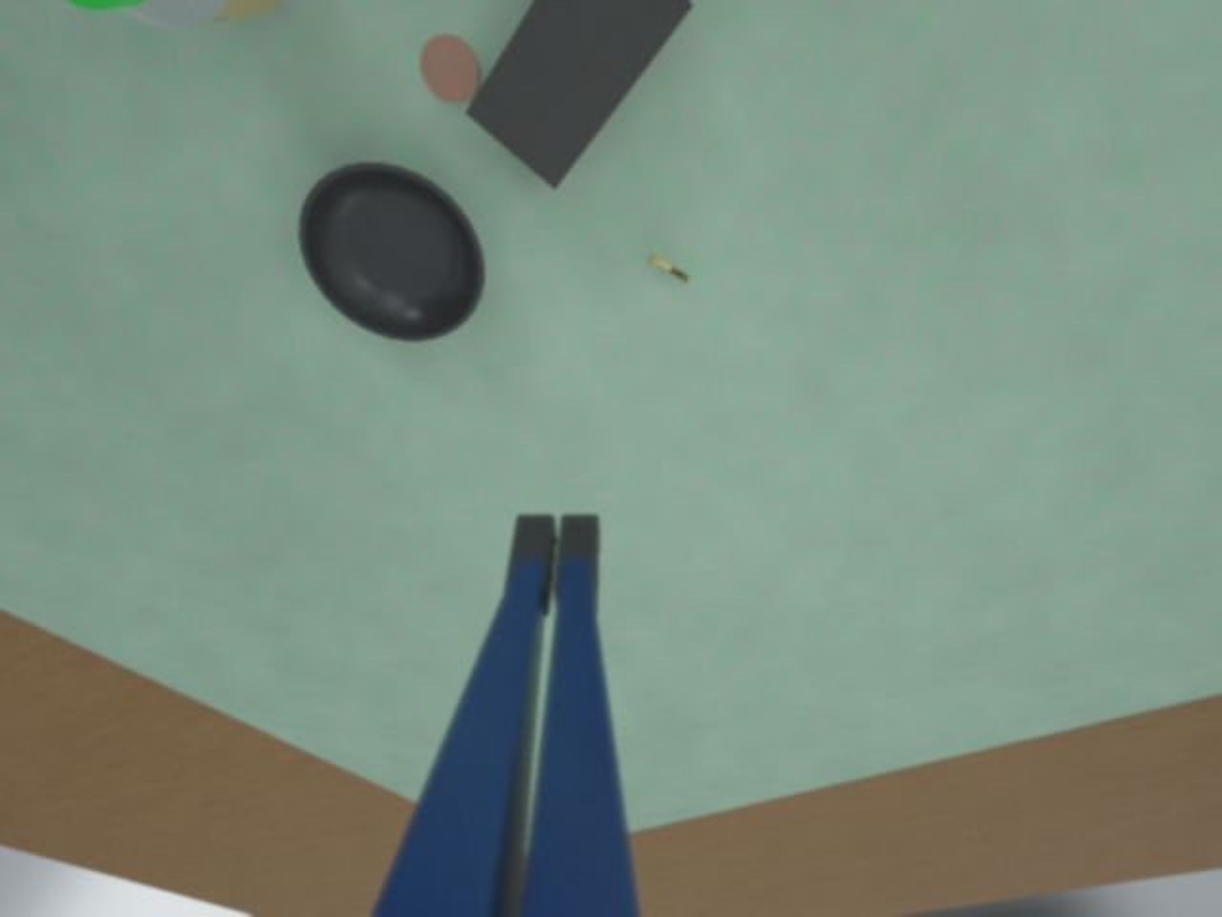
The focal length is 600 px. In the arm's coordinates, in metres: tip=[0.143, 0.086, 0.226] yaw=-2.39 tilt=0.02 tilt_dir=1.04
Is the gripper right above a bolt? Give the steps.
Bolt: pixel (667, 266)
Where the gripper would land: (601, 172)
Error right in the picture ≈ 0.033 m
Error up in the picture ≈ -0.043 m
Picture right, in the arm's axes = (cos(yaw), sin(yaw)) = (cos(-2.39), sin(-2.39)) = (-0.731, -0.683)
Picture up, in the arm's axes = (-sin(yaw), cos(yaw)) = (0.683, -0.731)
Move = error right · picture right + error up · picture up = 0.033 · (-0.731, -0.683) + (-0.043) · (0.683, -0.731) = (-0.053, 0.009) m
Goal = tip + move = (0.143, 0.086) + (-0.053, 0.009) = (0.090, 0.095) m
Length of the move = √((-0.053)² + 0.009²) = 0.054 m
Lined up (within 0.02 m)? 0.054 ≥ 0.02, so no
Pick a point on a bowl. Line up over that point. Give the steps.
Bowl: pixel (392, 251)
Where the gripper would land: (601, 172)
Error right in the picture ≈ -0.105 m
Error up in the picture ≈ -0.036 m
Picture right, in the arm's axes = (cos(yaw), sin(yaw)) = (cos(-2.39), sin(-2.39)) = (-0.731, -0.683)
Picture up, in the arm's axes = (-sin(yaw), cos(yaw)) = (0.683, -0.731)
Move = error right · picture right + error up · picture up = -0.105 · (-0.731, -0.683) + (-0.036) · (0.683, -0.731) = (0.052, 0.098) m
Goal = tip + move = (0.143, 0.086) + (0.052, 0.098) = (0.195, 0.184) m
Length of the move = √(0.052² + 0.098²) = 0.111 m
Lined up already (within 0.02 m)? 0.111 ≥ 0.02, so no
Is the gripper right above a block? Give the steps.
Block: pixel (569, 75)
Where the gripper would land: (601, 172)
Error right in the picture ≈ -0.010 m
Error up in the picture ≈ 0.042 m
Picture right, in the arm's axes = (cos(yaw), sin(yaw)) = (cos(-2.39), sin(-2.39)) = (-0.731, -0.683)
Picture up, in the arm's axes = (-sin(yaw), cos(yaw)) = (0.683, -0.731)
Move = error right · picture right + error up · picture up = -0.010 · (-0.731, -0.683) + 0.042 · (0.683, -0.731) = (0.036, -0.024) m
Goal = tip + move = (0.143, 0.086) + (0.036, -0.024) = (0.179, 0.062) m
Length of the move = √(0.036² + (-0.024)²) = 0.043 m
Lined up (within 0.02 m)? 0.043 ≥ 0.02, so no
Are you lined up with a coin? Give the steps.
Coin: pixel (449, 67)
Where the gripper would land: (601, 172)
Error right in the picture ≈ -0.063 m
Error up in the picture ≈ 0.041 m
Picture right, in the arm's axes = (cos(yaw), sin(yaw)) = (cos(-2.39), sin(-2.39)) = (-0.731, -0.683)
Picture up, in the arm's axes = (-sin(yaw), cos(yaw)) = (0.683, -0.731)
Move = error right · picture right + error up · picture up = -0.063 · (-0.731, -0.683) + 0.041 · (0.683, -0.731) = (0.074, 0.013) m
Goal = tip + move = (0.143, 0.086) + (0.074, 0.013) = (0.217, 0.099) m
Length of the move = √(0.074² + 0.013²) = 0.075 m
Lined up (within 0.02 m)? 0.075 ≥ 0.02, so no
